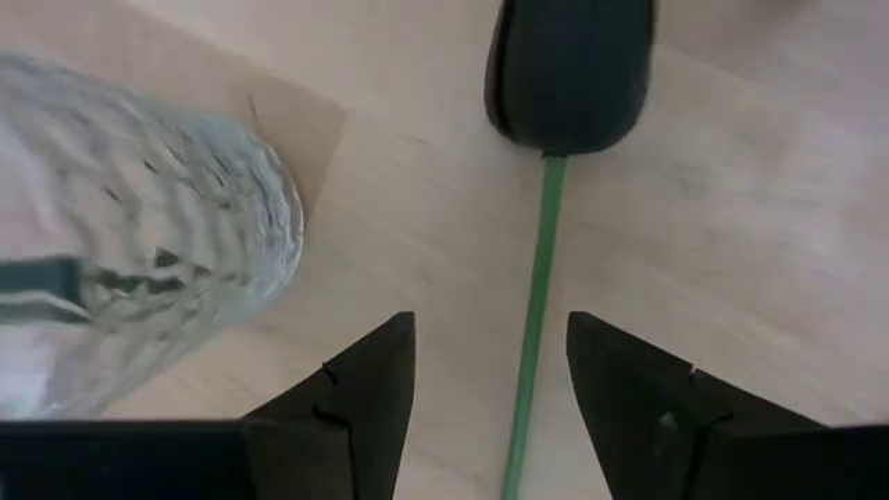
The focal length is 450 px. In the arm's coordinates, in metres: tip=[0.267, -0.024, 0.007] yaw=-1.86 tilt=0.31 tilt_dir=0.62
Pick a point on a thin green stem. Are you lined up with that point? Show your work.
Thin green stem: pixel (535, 320)
Where the gripper would land: (499, 310)
Error right in the picture ~ 0.010 m
Error up in the picture ~ -0.002 m
Picture right, in the arm's axes = (cos(yaw), sin(yaw)) = (cos(-1.86), sin(-1.86)) = (-0.285, -0.958)
Picture up, in the arm's axes = (-sin(yaw), cos(yaw)) = (0.958, -0.285)
Move = error right * picture right + error up * picture up = 0.010 * (-0.285, -0.958) + (-0.002) * (0.958, -0.285) = (-0.005, -0.009) m
Goal = tip + move = (0.267, -0.024) + (-0.005, -0.009) = (0.262, -0.033) m
Length of the move = sqrt((-0.005)**2 + (-0.009)**2) = 0.010 m
Lined up (within 0.02 m)? 0.010 < 0.02, so yes
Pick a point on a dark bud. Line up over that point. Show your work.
Dark bud: pixel (570, 63)
Where the gripper would land: (499, 310)
Error right in the picture ~ 0.016 m
Error up in the picture ~ 0.061 m
Picture right, in the arm's axes = (cos(yaw), sin(yaw)) = (cos(-1.86), sin(-1.86)) = (-0.285, -0.958)
Picture up, in the arm's axes = (-sin(yaw), cos(yaw)) = (0.958, -0.285)
Move = error right * picture right + error up * picture up = 0.016 * (-0.285, -0.958) + 0.061 * (0.958, -0.285) = (0.054, -0.033) m
Goal = tip + move = (0.267, -0.024) + (0.054, -0.033) = (0.321, -0.057) m
Length of the move = sqrt(0.054**2 + (-0.033)**2) = 0.063 m
Already lined up (within 0.02 m)? 0.063 >= 0.02, so no
